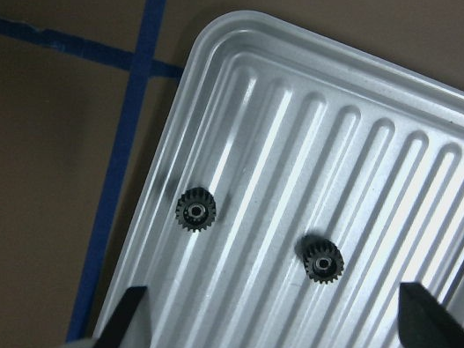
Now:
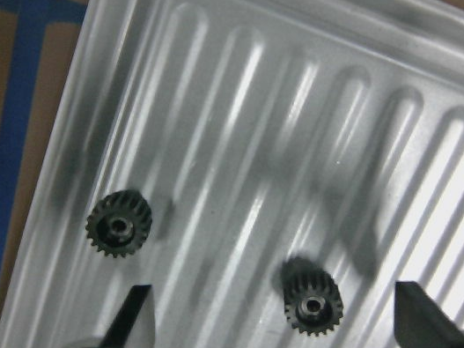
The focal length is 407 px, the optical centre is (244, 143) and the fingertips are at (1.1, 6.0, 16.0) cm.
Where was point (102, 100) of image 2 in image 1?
[187, 128]
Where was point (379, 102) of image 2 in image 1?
[367, 128]
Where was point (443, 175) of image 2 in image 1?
[408, 176]
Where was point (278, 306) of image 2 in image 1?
[299, 266]
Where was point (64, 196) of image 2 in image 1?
[159, 191]
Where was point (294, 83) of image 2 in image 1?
[311, 116]
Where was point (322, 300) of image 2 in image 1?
[330, 260]
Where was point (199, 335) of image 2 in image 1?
[244, 287]
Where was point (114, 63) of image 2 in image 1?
[194, 104]
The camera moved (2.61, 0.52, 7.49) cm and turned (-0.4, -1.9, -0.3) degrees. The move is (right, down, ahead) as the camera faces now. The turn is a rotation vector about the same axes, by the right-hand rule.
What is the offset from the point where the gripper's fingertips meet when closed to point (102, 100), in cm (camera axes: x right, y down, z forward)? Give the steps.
Same point in image 1: (187, 128)
Lens distortion: small
With the camera's turn undone = (187, 128) rotated by (0.4, 1.9, 0.3) degrees = (201, 125)
Parallax in x = 201 - 102 = 99 px
Pixels from centre = 201 - 244 = -43 px
Depth = (focal length * move right - pixels from centre * move ahead) / parallax = (407 * 2.61 - (-43) * 7.49) / 99 = (1062.27 - (-322.07)) / 99 = 1384.34 / 99 = 14.0 cm
Right of the camera = (x - centre x) * depth / focal length = (102 - 244) * 14.0 / 407 = -4.9 cm
Down from the camera = (y - centre y) * depth / focal length = (100 - 143) * 14.0 / 407 = -1.5 cm
From the fingertips = (right, down, depth) - fingertips = (-4.9, -1.5, 14.0) - (1.1, 6.0, 16.0) = (-6.0, -7.5, -2.0) cm
Between the fingers? no
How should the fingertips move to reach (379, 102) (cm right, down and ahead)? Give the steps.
Same point in image 1: (367, 128)
Lens distortion: small
With the camera's turn undone = (367, 128) rotated by (0.4, 1.9, 0.3) degrees = (382, 126)
Parallax in y = 126 - 102 = 24 px
Pixels from centre = 126 - 143 = -17 px
Depth = (focal length * move down - pixels from centre * move ahead) / parallax = (407 * 0.52 - (-17) * 7.49) / 24 = (211.64 - (-127.33)) / 24 = 338.97 / 24 = 14.1 cm
Right of the camera = (x - centre x) * depth / focal length = (379 - 244) * 14.1 / 407 = 4.7 cm
Down from the camera = (y - centre y) * depth / focal length = (102 - 143) * 14.1 / 407 = -1.4 cm
From the fingertips = (right, down, depth) - fingertips = (4.7, -1.4, 14.1) - (1.1, 6.0, 16.0) = (3.6, -7.4, -1.9) cm
Between the fingers? no
